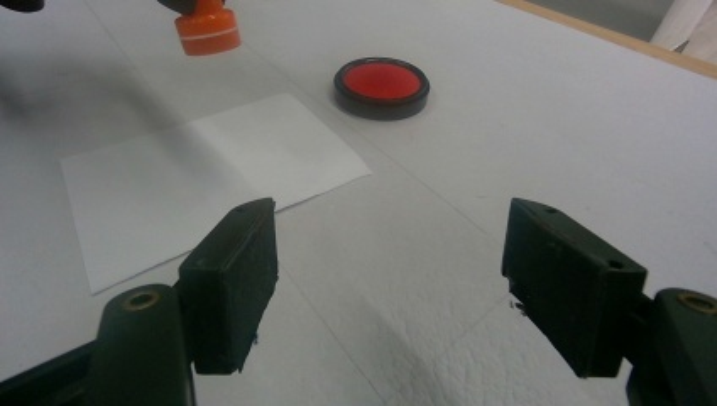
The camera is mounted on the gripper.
Operator: Is the spot at [651, 27] more remote from the camera than the spot at [413, 78]?
Robot: yes
Operator: For this image, determine the depth of the spot at [645, 141]. A rough figure will do.
Robot: approximately 24 centimeters
Operator: Give an estimate of the distance between the spot at [278, 92] and the spot at [651, 27]. A rough figure will do.
Robot: approximately 153 centimeters
Operator: Depth reading at the spot at [675, 154]? A rough figure will do.
Robot: approximately 24 centimeters
Operator: Tell me how far into the scene the spot at [92, 153] sits, measured from the camera. A rough figure will do.
Robot: approximately 22 centimeters
Operator: Depth of the spot at [26, 17] from the viewer? A rough figure will do.
Robot: approximately 33 centimeters
